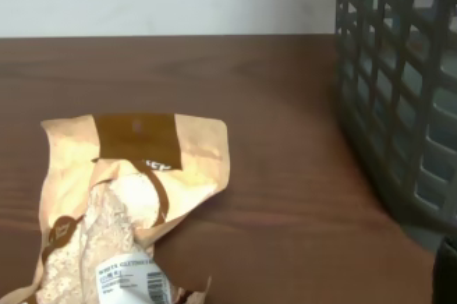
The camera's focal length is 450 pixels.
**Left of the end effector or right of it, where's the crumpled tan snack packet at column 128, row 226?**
left

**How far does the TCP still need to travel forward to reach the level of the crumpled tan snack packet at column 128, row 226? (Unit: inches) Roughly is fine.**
6

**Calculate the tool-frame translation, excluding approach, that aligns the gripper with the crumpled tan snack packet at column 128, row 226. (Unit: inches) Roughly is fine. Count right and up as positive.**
(-1, -5)

